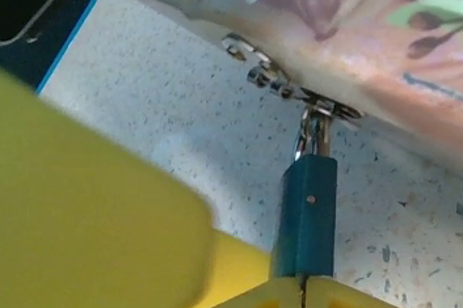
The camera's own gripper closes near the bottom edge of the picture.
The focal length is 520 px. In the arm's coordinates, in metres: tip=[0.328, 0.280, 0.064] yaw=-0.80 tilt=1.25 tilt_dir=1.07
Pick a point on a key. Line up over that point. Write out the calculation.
Key: at (303, 287)
Spot straight below the gripper: (304, 305)
Error right in the picture ≈ 0.006 m
Error up in the picture ≈ 0.000 m
Picture right, in the arm's axes = (cos(yaw), sin(yaw)) = (cos(-0.80), sin(-0.80)) = (0.697, -0.717)
Picture up, in the arm's axes = (-sin(yaw), cos(yaw)) = (0.717, 0.697)
Move = error right × picture right + error up × picture up = 0.006 × (0.697, -0.717) + 0.000 × (0.717, 0.697) = (0.004, -0.004) m
Goal = tip + move = (0.328, 0.280) + (0.004, -0.004) = (0.332, 0.276) m
Distance to move = √(0.004² + (-0.004)²) = 0.006 m
Lined up to begin with (within 0.02 m)? 0.006 < 0.02, so yes
